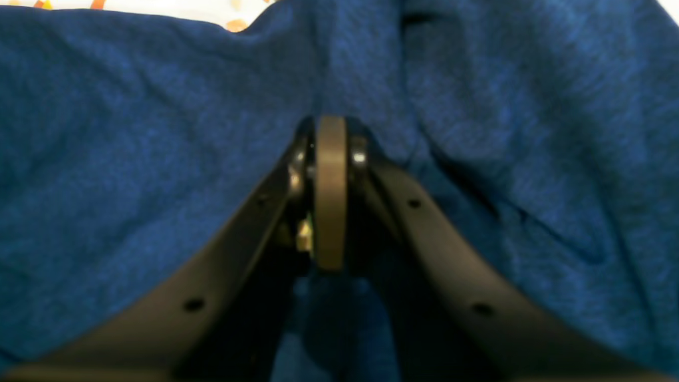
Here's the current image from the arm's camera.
[request] What is the depth value of the point at (90, 119)? Measure in cm. Tell me briefly.
[reply] Close to 16.3cm.
[request] What is the depth value of the point at (613, 149)? Measure in cm. Tell me briefly.
[reply] Close to 10.3cm.
[request] What is the depth value of the point at (78, 229)? Measure in cm. Tell me briefly.
[reply] Close to 17.1cm.
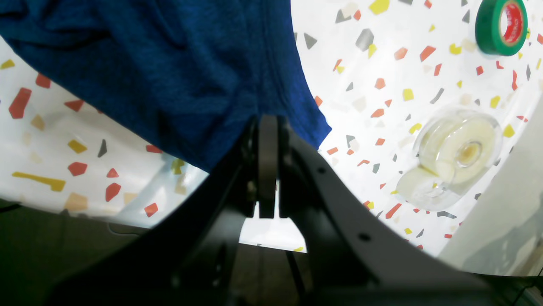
[request] What is the depth value of the point at (57, 185)? Measure in cm. Tell me briefly.
[reply] Close to 14.8cm.
[request] What is the depth value of the point at (513, 134)? Measure in cm. Tell me briefly.
[reply] Close to 23.6cm.
[request] What is the depth value of the point at (457, 45)? Measure in cm. Tell me briefly.
[reply] Close to 18.3cm.
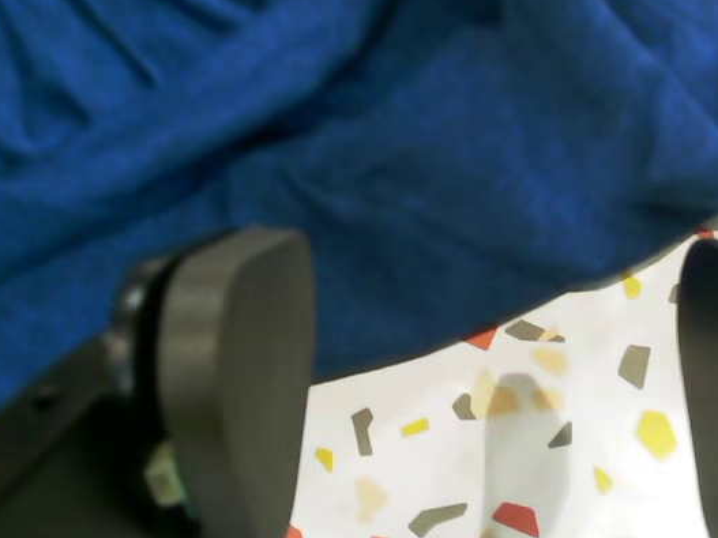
[request] What is the depth value of the point at (106, 18)? Measure in cm. Tell me briefly.
[reply] Close to 26.2cm.
[request] What is the depth value of the point at (38, 230)? Measure in cm. Tell me briefly.
[reply] Close to 26.3cm.
[request] What is the depth value of the point at (480, 153)? Measure in cm. Tell me briefly.
[reply] Close to 21.4cm.
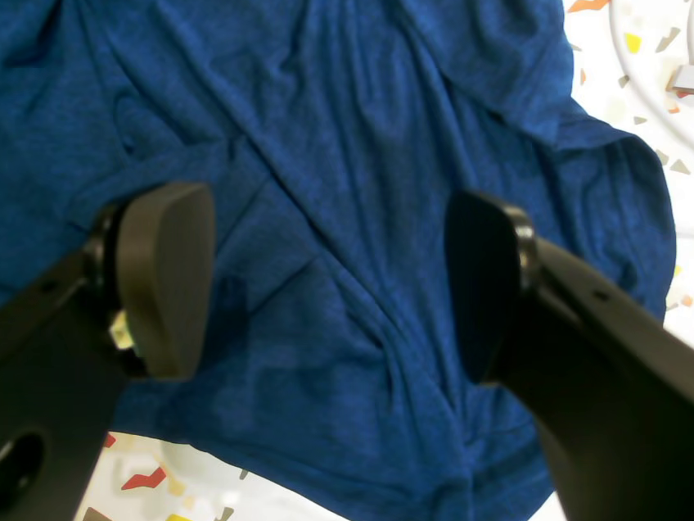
[request] What is the depth value of the point at (627, 503)? Measure in cm. Tell me briefly.
[reply] Close to 6.3cm.
[request] What is the depth value of the point at (297, 415)? Measure in cm. Tell me briefly.
[reply] Close to 22.5cm.
[request] What is the depth value of the point at (601, 2)? Measure in cm. Tell me briefly.
[reply] Close to 23.4cm.
